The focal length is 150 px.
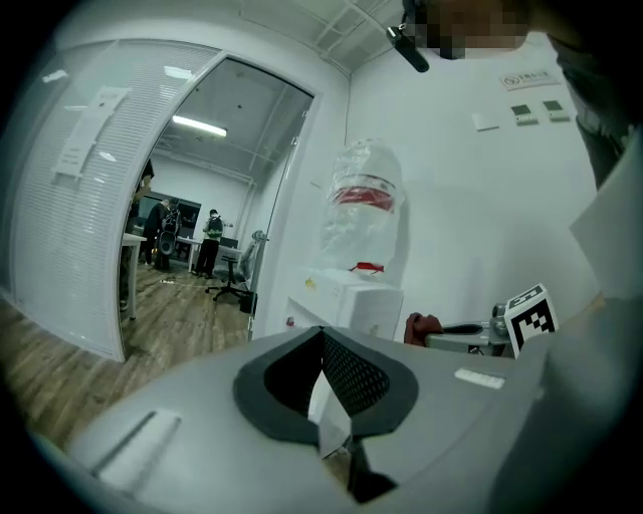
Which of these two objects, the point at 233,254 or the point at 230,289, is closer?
the point at 230,289

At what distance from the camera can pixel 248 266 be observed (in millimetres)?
2290

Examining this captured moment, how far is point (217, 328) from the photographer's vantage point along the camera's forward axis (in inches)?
50.47

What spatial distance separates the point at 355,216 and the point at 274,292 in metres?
0.708

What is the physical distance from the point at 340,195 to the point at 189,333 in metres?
1.641

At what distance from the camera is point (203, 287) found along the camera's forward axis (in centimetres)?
228.2

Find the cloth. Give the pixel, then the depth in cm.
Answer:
[422, 327], 19.9 cm

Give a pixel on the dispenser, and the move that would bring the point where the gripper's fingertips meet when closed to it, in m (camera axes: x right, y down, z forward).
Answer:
(352,297), offset (0.056, 0.036, 0.196)

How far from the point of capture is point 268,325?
2.893ft

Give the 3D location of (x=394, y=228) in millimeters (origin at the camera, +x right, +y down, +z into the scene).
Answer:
(225, -82, 440)

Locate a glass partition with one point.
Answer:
[91,220]

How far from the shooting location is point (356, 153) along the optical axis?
42.5 cm

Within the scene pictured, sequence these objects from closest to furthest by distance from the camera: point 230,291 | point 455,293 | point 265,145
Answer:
point 455,293
point 230,291
point 265,145

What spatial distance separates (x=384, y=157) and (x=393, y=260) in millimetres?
363

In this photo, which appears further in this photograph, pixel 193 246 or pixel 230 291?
pixel 193 246

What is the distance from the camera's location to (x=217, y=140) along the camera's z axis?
8.310ft

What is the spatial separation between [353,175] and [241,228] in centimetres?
422.0

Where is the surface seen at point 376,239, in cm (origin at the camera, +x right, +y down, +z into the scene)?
(15.1, -4.3, 40.4)

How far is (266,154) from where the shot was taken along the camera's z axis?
10.056ft

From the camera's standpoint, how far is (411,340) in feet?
0.695
